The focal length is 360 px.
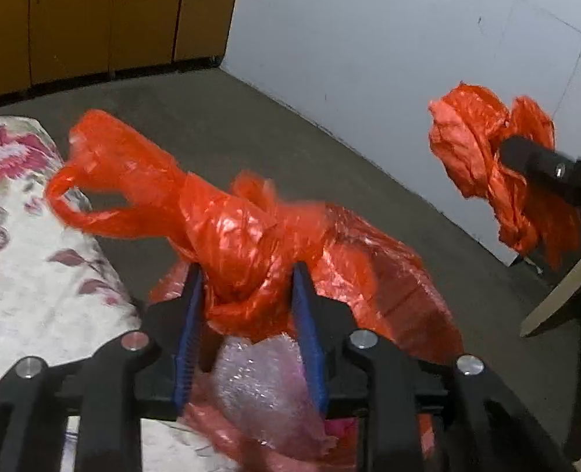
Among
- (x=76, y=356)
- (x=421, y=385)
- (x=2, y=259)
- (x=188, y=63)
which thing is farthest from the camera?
(x=188, y=63)

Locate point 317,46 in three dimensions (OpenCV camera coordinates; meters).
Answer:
(0.150, -0.895, 1.531)

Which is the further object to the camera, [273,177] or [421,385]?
[273,177]

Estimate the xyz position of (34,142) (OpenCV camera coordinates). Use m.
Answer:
(-0.325, -0.110, 0.357)

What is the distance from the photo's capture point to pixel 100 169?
0.105 metres

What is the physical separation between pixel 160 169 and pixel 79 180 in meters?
0.029

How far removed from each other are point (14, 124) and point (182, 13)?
5.206 feet

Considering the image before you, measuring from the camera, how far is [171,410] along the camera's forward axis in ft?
0.215

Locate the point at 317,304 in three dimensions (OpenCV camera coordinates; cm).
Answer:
(0.8, 1.9, 9.8)

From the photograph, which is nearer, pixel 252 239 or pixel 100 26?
pixel 252 239

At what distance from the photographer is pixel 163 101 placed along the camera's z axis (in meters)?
1.552

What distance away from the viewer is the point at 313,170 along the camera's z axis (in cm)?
143.3

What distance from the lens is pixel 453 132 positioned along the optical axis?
0.162 m

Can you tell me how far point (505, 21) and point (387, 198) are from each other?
2.819ft

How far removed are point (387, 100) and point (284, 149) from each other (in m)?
0.501

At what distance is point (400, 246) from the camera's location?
391 mm

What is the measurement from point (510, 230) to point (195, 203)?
0.152 m

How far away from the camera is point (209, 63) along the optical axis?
199.5 centimetres

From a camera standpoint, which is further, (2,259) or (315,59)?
(315,59)

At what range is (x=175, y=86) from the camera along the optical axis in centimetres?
169.5

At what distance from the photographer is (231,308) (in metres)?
0.119

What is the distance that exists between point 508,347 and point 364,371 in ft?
3.979

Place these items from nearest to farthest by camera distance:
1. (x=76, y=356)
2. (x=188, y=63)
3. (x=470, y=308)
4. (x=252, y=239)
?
(x=252, y=239) < (x=76, y=356) < (x=470, y=308) < (x=188, y=63)
